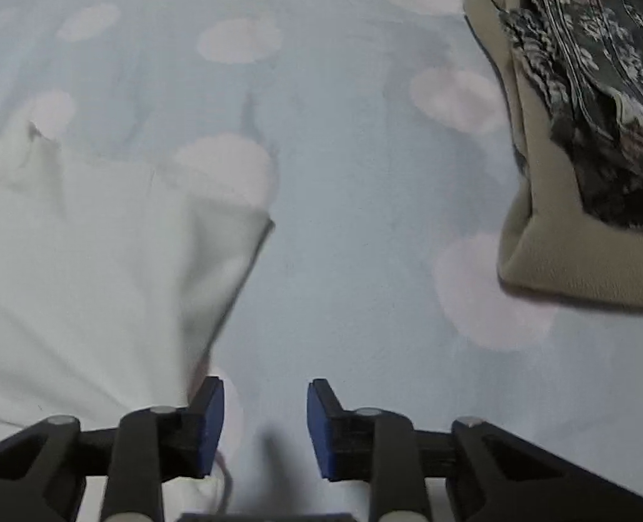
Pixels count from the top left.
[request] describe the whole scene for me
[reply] A black two-jaw gripper with blue inner pads is open over a pale blue sheet with light round spots. A white cloth lies on the left, partly behind the left jaw. At the top right there's a folded tan cloth with a dark patterned fabric on top of it.
[request] From this vantage point, how far off is the spot at 625,42?
[reply] 0.222 m
[request] Tell me how far into the scene the bedsheet at 338,170 sits, measured from the camera.
[reply] 0.284 m
[request] Give me the direct distance from the bedsheet at 338,170 to the spot at 360,160.
[reply] 0.016 m
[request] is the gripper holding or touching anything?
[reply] It isn't holding anything; the jaws are open with nothing between them.
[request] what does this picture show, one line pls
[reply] A wrist camera view of an open black gripper above a spotted pale blue sheet, with a white cloth on one side and folded tan and dark patterned fabrics on the other.
[request] Please verify whether the lens is less than 0.3 m from the spot at 183,281.
[reply] yes
